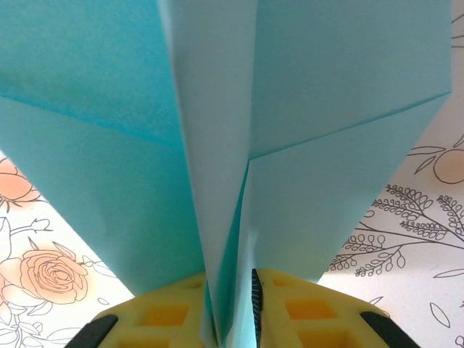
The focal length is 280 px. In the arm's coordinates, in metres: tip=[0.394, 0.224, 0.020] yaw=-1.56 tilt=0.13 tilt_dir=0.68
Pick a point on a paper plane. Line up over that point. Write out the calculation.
Paper plane: at (311, 109)
Going straight down, the gripper lands at: (237, 281)
Offset right in the image: about 0.022 m
Offset up in the image: about 0.056 m
Image right, in the arm's axes = (cos(yaw), sin(yaw)) = (cos(-1.56), sin(-1.56)) = (0.011, -1.000)
Image up, in the arm's axes = (-sin(yaw), cos(yaw)) = (1.000, 0.011)
Move = offset right * image right + offset up * image up = 0.022 * (0.011, -1.000) + 0.056 * (1.000, 0.011) = (0.056, -0.021) m
Target = tip + move = (0.394, 0.224) + (0.056, -0.021) = (0.450, 0.203) m
Distance to move = sqrt(0.056^2 + (-0.021)^2) = 0.060 m
Lined up already (within 0.02 m)? 0.060 >= 0.02, so no
